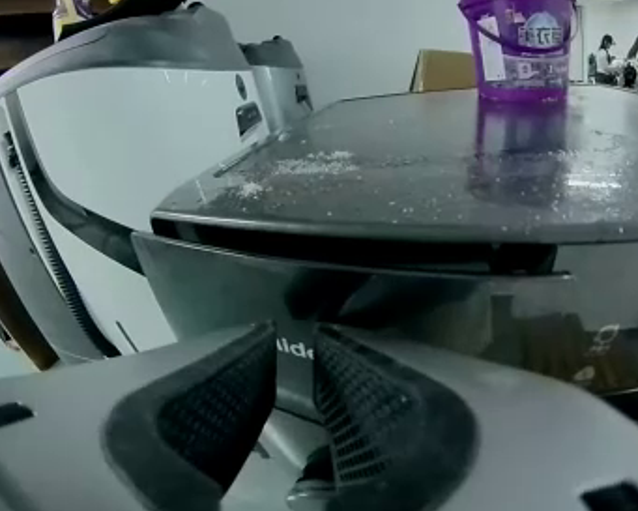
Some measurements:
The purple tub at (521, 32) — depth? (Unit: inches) 9.4
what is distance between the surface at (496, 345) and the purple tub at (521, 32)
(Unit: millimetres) 370
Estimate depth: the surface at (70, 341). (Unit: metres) 0.531
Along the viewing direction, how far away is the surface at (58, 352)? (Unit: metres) 0.600
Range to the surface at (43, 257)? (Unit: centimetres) 39.1
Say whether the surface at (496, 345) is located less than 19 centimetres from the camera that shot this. yes
